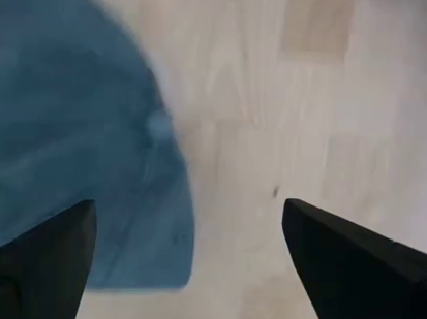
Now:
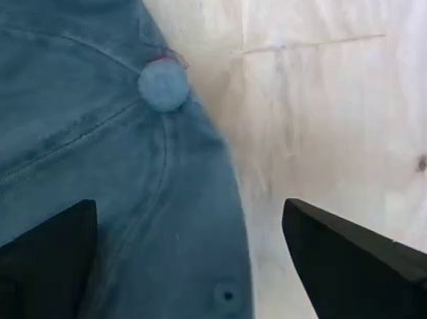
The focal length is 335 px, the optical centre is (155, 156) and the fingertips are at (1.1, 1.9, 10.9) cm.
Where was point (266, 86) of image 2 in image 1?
[209, 139]
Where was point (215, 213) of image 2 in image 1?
[178, 202]
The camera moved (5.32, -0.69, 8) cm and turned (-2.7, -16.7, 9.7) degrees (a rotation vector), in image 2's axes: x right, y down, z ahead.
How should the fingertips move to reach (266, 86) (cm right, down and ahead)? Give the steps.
Same point in image 1: (209, 139)
Lens distortion: small
Corrected for the turn = (209, 139) rotated by (2.7, 16.7, -9.7) degrees = (312, 102)
Disparity in x = 312 - 266 = 46 px
Pixels from centre = 312 - 155 = 157 px
Depth = (focal length · move right - pixels from centre · move ahead) / disparity = (335 · 5.32 - 157 · 8) / 46 = (1782.2 - 1256) / 46 = 526.2 / 46 = 11.4 cm
Right of the camera = (x - centre x) · depth / focal length = (266 - 155) · 11.4 / 335 = 3.8 cm
Down from the camera = (y - centre y) · depth / focal length = (86 - 156) · 11.4 / 335 = -2.4 cm
Offset = (right, down, depth) - fingertips = (3.8, -2.4, 11.4) - (1.1, 1.9, 10.9) = (2.7, -4.3, 0.5) cm
Between the fingers? no
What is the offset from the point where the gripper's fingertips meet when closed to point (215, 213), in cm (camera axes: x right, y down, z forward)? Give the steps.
Same point in image 1: (178, 202)
Lens distortion: small
Corrected for the turn = (178, 202) rotated by (2.7, 16.7, -9.7) degrees = (287, 175)
Disparity in x = 287 - 215 = 72 px
Pixels from centre = 287 - 155 = 132 px
Depth = (focal length · move right - pixels from centre · move ahead) / disparity = (335 · 5.32 - 132 · 8) / 72 = (1782.2 - 1056) / 72 = 726.2 / 72 = 10.1 cm
Right of the camera = (x - centre x) · depth / focal length = (215 - 155) · 10.1 / 335 = 1.8 cm
Down from the camera = (y - centre y) · depth / focal length = (213 - 156) · 10.1 / 335 = 1.7 cm
Offset = (right, down, depth) - fingertips = (1.8, 1.7, 10.1) - (1.1, 1.9, 10.9) = (0.7, -0.2, -0.8) cm
Between the fingers? yes
